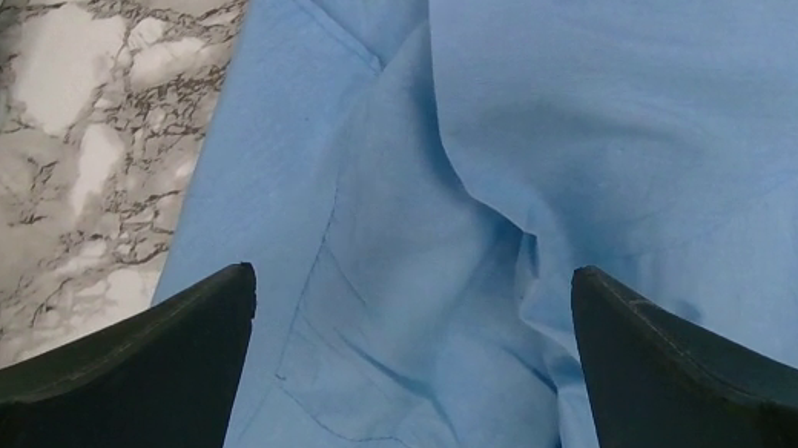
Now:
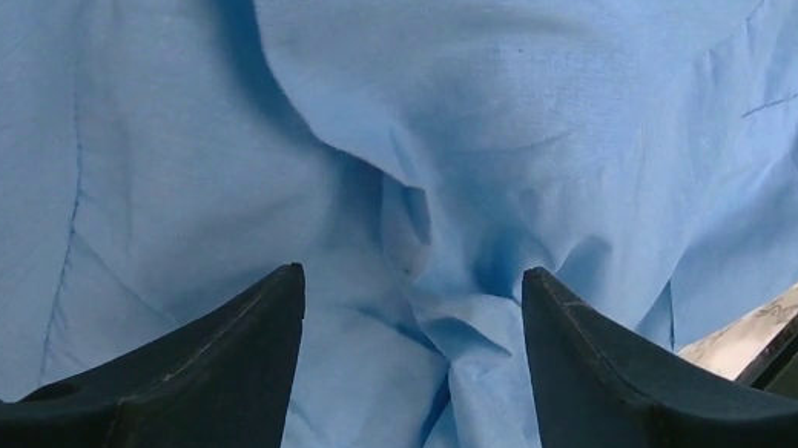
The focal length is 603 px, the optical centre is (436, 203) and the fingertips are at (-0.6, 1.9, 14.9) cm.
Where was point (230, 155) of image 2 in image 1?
[416, 201]
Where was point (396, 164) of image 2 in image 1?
[524, 220]
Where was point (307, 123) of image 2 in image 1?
[464, 184]
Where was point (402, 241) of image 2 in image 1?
[522, 276]
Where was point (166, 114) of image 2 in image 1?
[383, 171]
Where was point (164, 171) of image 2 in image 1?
[376, 206]
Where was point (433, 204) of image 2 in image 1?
[550, 254]
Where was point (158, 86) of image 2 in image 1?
[381, 154]
